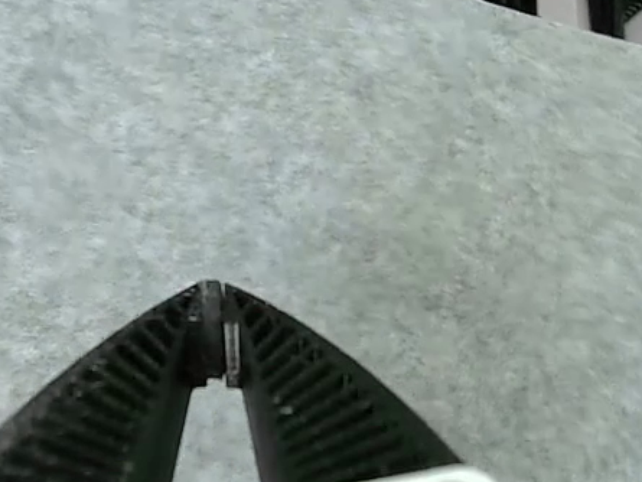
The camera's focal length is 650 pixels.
Tell me the distance from the viewpoint to point 439,329. Measure in inches.
Answer:
Approximately 11.1in.
Estimate how far point 157,133 lies from point 445,48 in the physical scene. Measure in inches.
Answer:
Approximately 5.6in.
Quick check: how far is point 439,329 from point 98,287 (inches)?
Answer:
Approximately 5.5in.
Is point 445,48 nearer the camera than point 98,287 is?
Answer:
No.
What depth would a depth sensor at the camera report for point 2,250 (inches)?
Answer:
Approximately 10.1in.
In this image, is point 270,196 over 25in away from the camera?
Answer:
No.
